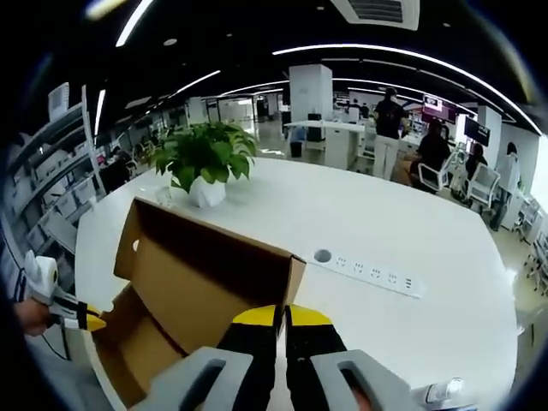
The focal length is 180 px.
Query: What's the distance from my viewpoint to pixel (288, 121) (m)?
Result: 4.948m, roughly.
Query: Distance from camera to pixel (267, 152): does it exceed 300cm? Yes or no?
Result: yes
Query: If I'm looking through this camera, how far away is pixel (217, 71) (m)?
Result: Somewhere near 3.535m.
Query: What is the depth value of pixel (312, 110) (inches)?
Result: Depth: 174.7in.
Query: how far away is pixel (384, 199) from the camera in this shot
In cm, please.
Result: It's roughly 60.6cm from the lens.
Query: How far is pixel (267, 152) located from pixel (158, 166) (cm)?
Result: Somewhere around 378.8cm.
